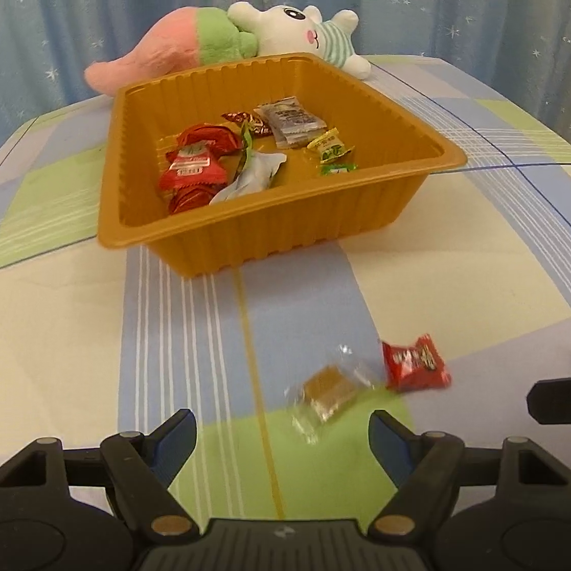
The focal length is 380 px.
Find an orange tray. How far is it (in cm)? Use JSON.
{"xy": [272, 233], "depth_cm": 21.7}
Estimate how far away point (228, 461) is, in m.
0.171
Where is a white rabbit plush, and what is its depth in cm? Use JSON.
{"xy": [293, 30], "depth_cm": 37.1}
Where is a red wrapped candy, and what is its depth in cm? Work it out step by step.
Location: (415, 363)
Edges: (413, 343), (420, 390)
Size in the image = sqrt((420 - 413)**2 + (390 - 343)**2) = 48 px
Real size ~ 2.4 cm
Depth = focal length * real size / size in the image = 380 * 2.4 / 48 = 19.0 cm
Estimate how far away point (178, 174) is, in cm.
26.5
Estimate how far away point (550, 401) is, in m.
0.126
